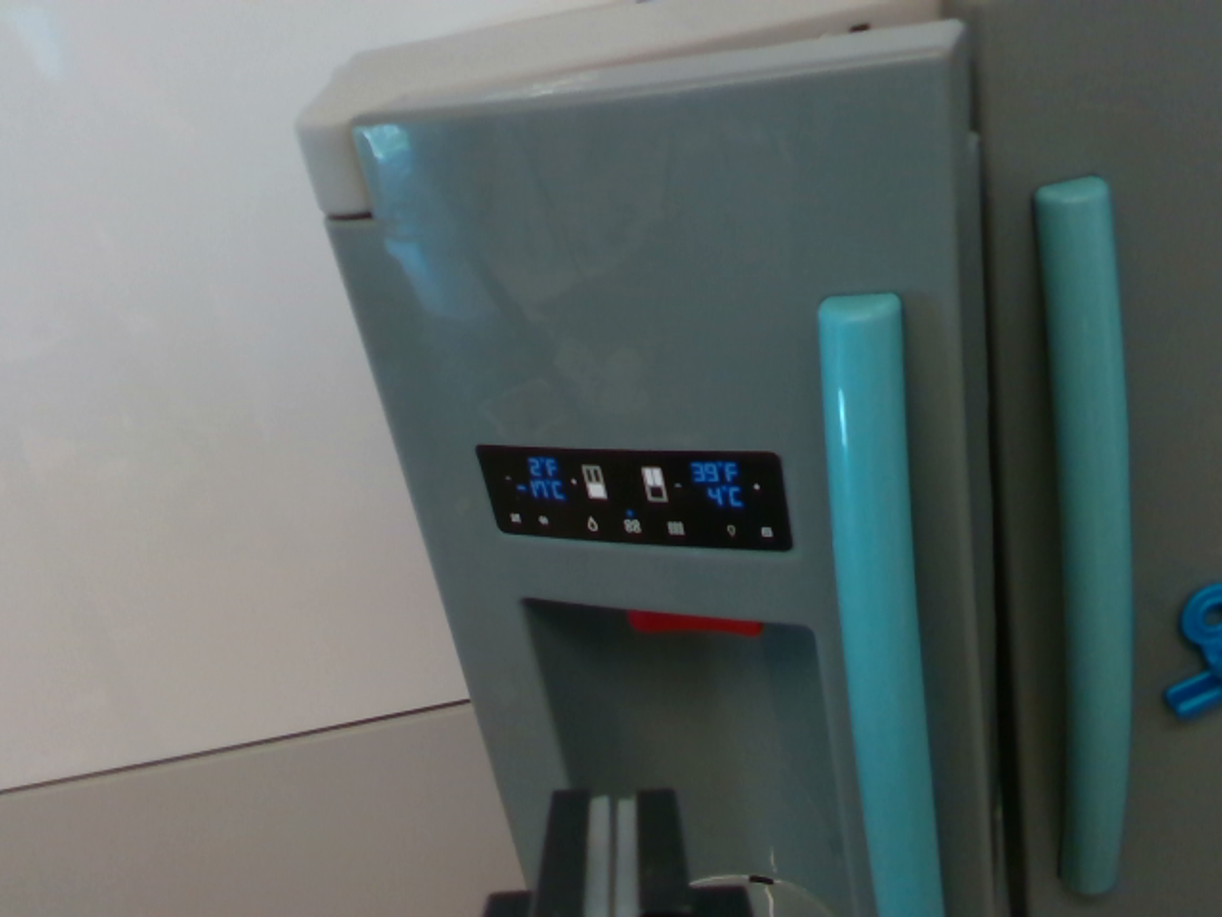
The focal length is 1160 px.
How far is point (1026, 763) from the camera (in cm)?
38.8
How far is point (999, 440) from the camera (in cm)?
33.8
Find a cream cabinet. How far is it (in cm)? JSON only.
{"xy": [335, 153], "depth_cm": 28.7}
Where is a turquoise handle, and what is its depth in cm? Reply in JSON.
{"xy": [879, 612], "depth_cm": 27.0}
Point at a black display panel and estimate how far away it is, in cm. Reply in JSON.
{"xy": [631, 497], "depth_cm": 30.3}
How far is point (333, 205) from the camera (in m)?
0.295
